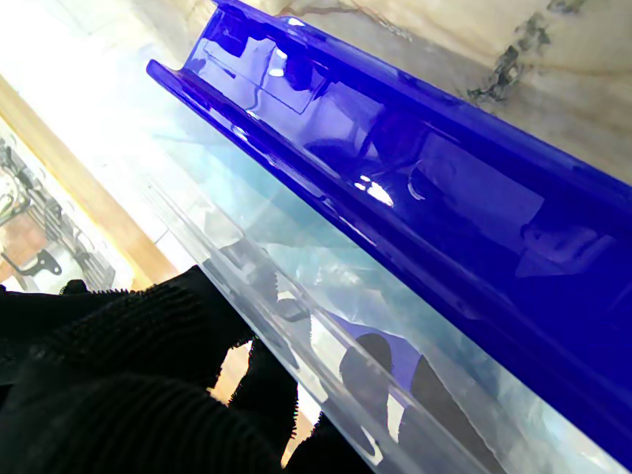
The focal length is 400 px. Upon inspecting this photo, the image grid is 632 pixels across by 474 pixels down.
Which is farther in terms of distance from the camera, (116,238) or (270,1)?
(116,238)

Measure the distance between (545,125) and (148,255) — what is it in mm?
485

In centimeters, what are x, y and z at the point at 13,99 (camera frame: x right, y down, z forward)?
(-43.7, -19.9, 58.6)

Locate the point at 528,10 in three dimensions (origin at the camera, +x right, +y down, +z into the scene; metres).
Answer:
(0.036, -0.039, 0.069)

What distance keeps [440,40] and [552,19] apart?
0.087ft

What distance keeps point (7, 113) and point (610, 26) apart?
28.53 inches

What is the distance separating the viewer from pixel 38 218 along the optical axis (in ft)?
1.724

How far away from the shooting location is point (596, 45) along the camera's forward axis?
6.4 cm

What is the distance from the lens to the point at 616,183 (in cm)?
7.3

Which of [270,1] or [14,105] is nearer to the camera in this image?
[270,1]

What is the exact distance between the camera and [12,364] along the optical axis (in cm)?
10.0

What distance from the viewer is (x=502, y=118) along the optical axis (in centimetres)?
8.9

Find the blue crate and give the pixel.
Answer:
[447,187]

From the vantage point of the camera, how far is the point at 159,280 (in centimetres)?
48.1

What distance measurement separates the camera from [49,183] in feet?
1.775

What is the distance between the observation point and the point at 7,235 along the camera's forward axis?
52.1 centimetres

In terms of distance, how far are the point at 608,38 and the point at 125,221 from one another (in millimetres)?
535

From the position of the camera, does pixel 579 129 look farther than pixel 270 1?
No
